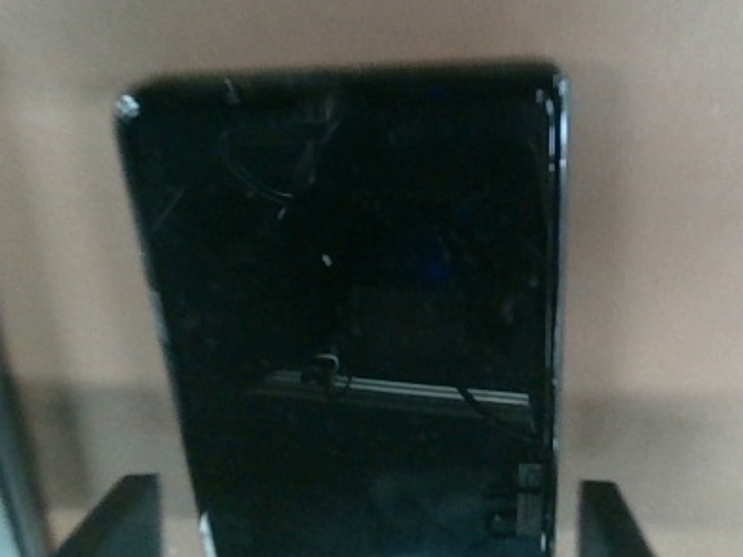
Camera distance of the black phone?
About 12.7cm
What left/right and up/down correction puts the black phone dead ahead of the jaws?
0.2cm left, 4.5cm up
